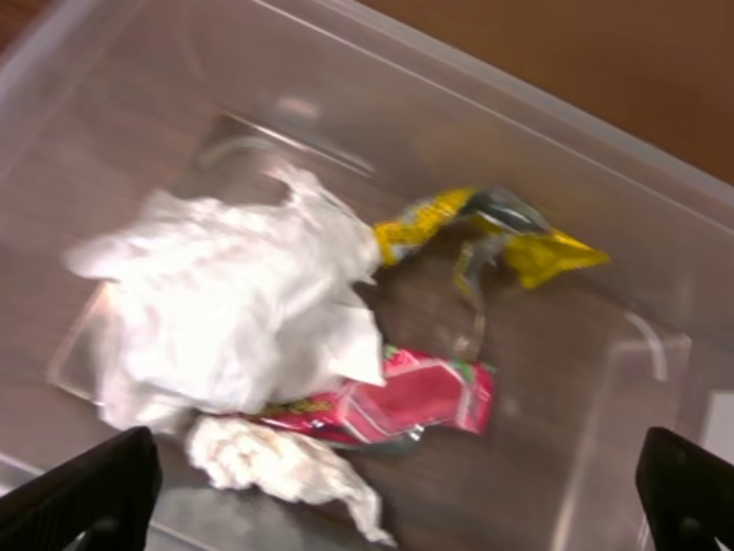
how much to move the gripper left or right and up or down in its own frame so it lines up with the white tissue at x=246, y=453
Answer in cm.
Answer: In the tool frame, pointing the fingers straight at the white tissue at x=246, y=453 calls for a shift of 6.1cm to the left and 7.7cm down.
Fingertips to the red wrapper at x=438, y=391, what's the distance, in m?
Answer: The fingertips are 0.137m from the red wrapper at x=438, y=391.
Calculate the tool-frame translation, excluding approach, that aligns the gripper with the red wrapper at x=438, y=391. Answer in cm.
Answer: To center the red wrapper at x=438, y=391 on the tool axis, the gripper moves 1.7cm to the right and 7.6cm down.
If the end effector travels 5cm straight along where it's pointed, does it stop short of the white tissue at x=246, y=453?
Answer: Yes
